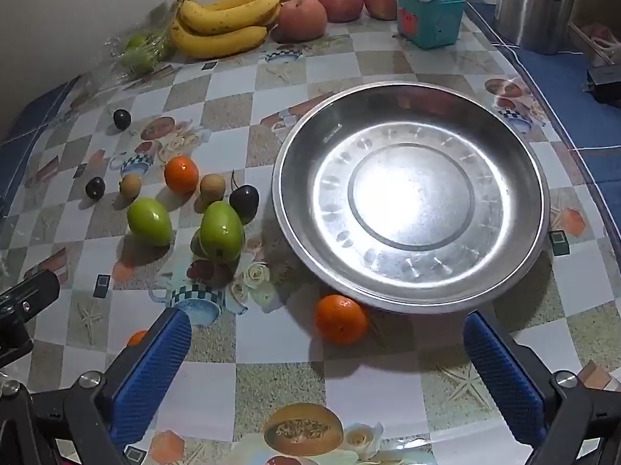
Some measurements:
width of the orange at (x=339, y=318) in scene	3.4cm
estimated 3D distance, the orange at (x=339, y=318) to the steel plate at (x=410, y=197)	13.0cm
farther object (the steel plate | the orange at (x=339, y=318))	the steel plate
